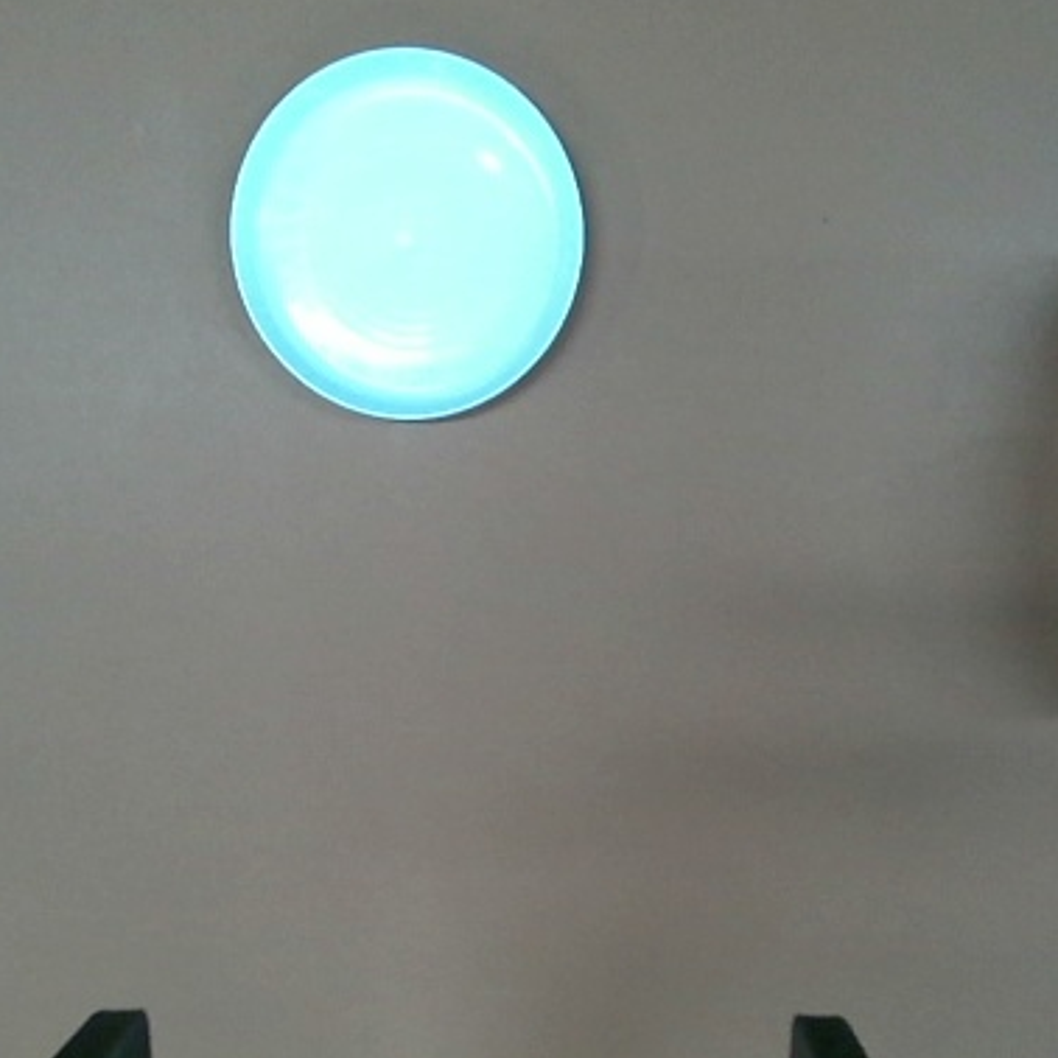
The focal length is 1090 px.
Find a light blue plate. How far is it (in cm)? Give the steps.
Pixel: (407, 219)
Endpoints: (407, 48), (407, 418)
Apparent size = 418 − 48 = 370 px
True size ≈ 18.6 cm
Depth = focal length × true size ÷ apparent size = 1090 × 18.6 ÷ 370 = 54.8 cm
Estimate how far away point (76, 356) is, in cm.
59.6
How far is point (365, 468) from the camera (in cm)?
60.7
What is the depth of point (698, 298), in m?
0.586
